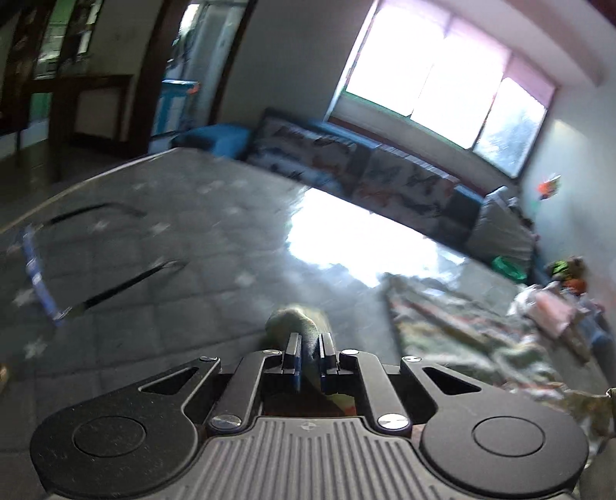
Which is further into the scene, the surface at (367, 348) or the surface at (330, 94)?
surface at (330, 94)
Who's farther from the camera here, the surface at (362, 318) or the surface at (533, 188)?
surface at (533, 188)
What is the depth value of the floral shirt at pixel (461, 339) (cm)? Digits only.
33.6
